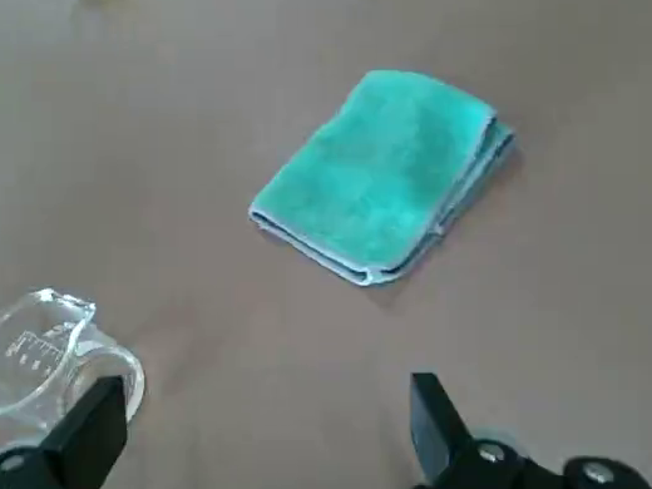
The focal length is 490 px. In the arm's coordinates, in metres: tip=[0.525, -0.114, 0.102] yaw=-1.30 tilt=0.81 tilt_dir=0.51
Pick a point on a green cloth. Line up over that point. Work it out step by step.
Green cloth: pixel (368, 194)
Spot straight below the gripper: (333, 447)
Offset right in the image: about 0.031 m
Offset up in the image: about 0.141 m
Image right, in the arm's axes = (cos(yaw), sin(yaw)) = (cos(-1.30), sin(-1.30)) = (0.267, -0.964)
Image up, in the arm's axes = (-sin(yaw), cos(yaw)) = (0.964, 0.267)
Move = offset right * image right + offset up * image up = 0.031 * (0.267, -0.964) + 0.141 * (0.964, 0.267) = (0.144, 0.008) m
Target = tip + move = (0.525, -0.114) + (0.144, 0.008) = (0.669, -0.106) m
Length of the move = sqrt(0.144^2 + 0.008^2) = 0.144 m
Lined up already (within 0.02 m)? 0.144 >= 0.02, so no
